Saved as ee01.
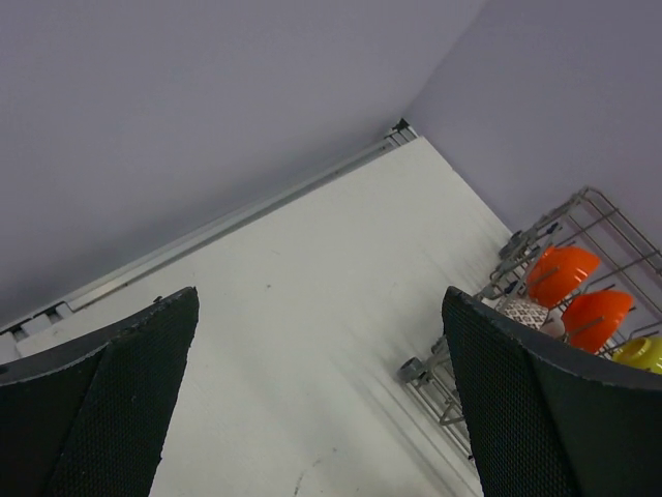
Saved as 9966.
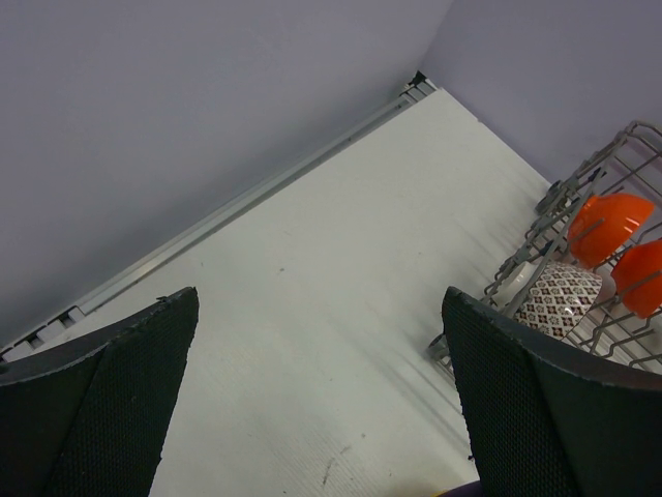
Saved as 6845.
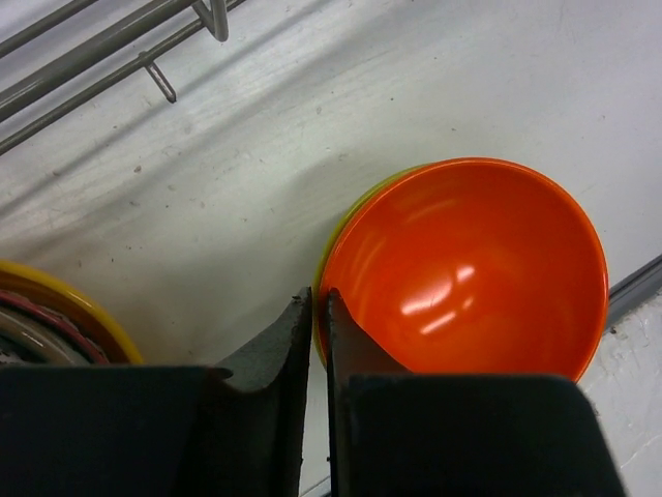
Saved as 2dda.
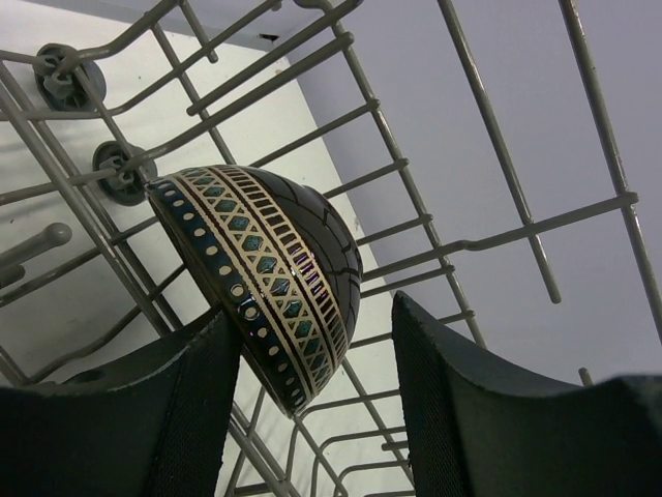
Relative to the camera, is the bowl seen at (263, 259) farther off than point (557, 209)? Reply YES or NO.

NO.

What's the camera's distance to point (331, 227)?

15.3 cm.

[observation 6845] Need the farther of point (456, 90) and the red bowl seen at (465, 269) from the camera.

Point (456, 90).

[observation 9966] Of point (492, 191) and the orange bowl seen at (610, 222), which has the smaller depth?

The orange bowl seen at (610, 222).

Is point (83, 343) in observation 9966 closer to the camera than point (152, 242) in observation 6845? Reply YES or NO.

YES.

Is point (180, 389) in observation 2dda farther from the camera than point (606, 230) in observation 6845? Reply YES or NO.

NO.

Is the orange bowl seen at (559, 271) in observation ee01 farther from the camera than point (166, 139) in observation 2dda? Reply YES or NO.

YES.

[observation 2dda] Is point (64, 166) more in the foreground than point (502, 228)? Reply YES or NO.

YES.

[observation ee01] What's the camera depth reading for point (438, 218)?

67.7 cm.

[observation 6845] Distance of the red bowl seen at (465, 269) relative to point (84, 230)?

16.7 cm.

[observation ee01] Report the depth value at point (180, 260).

45.2 cm.

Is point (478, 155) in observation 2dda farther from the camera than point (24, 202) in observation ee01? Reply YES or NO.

YES.

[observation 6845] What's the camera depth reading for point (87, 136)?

17.0 cm.

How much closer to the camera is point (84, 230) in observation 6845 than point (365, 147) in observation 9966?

41.6 cm.

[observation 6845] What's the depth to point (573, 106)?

22.4 cm.

